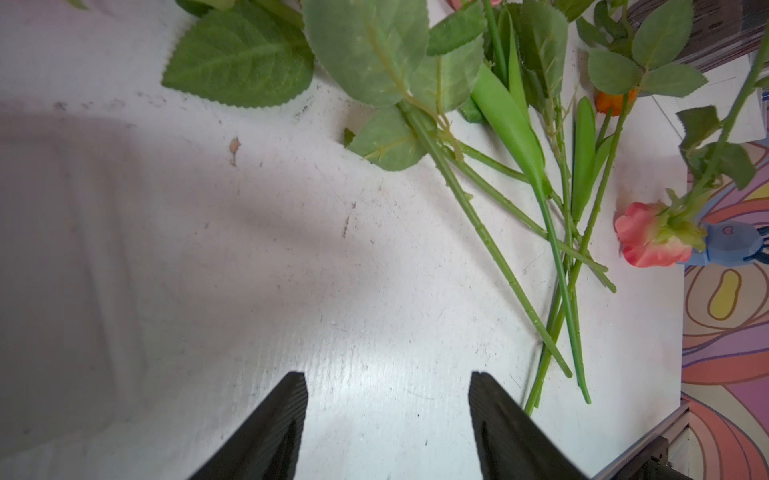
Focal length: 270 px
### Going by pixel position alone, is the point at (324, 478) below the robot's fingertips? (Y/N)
Y

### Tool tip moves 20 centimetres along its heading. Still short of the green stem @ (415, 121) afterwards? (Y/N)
N

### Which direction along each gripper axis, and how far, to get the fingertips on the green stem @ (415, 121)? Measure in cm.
right by 1.3 centimetres, up by 7.7 centimetres, forward by 6.5 centimetres

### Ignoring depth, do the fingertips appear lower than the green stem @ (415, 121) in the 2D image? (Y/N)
Y

